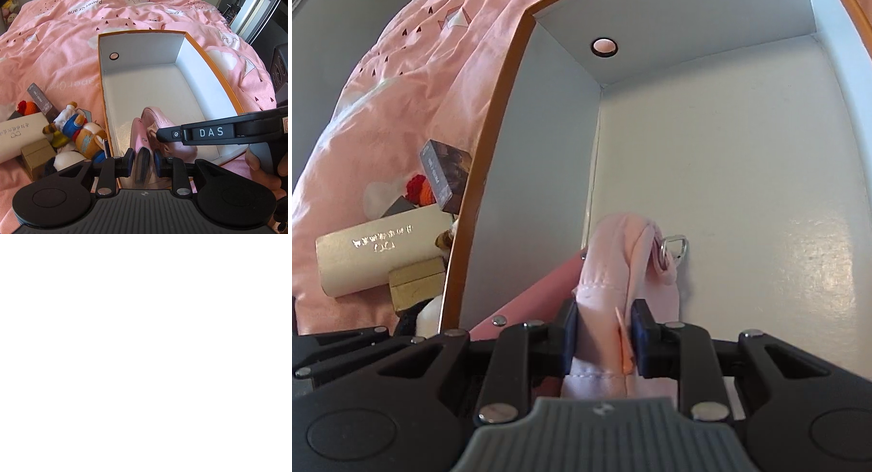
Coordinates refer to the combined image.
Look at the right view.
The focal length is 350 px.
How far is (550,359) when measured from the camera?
3.50 inches

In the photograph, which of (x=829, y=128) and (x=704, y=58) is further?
(x=704, y=58)

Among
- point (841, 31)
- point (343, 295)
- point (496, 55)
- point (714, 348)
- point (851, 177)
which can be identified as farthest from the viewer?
point (496, 55)

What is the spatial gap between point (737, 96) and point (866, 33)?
0.147m

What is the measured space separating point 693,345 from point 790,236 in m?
0.158

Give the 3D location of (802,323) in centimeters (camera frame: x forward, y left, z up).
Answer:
(17.7, -13.0, -5.3)

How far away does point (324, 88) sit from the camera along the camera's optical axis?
3.545 ft

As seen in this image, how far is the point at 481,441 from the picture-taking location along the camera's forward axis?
5.0 centimetres

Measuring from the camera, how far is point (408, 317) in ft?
0.794

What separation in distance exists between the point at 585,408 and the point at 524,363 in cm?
2.1

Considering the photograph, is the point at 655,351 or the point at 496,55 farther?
the point at 496,55

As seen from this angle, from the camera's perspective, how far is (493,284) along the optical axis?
20.1 cm

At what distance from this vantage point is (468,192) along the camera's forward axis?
7.64 inches

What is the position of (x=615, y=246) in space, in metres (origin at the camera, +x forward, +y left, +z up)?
(0.127, -0.012, -0.004)

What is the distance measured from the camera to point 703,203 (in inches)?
9.26

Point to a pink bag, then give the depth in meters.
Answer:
(611, 279), 0.120 meters

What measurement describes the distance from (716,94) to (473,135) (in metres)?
0.253

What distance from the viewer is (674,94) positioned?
0.884 feet
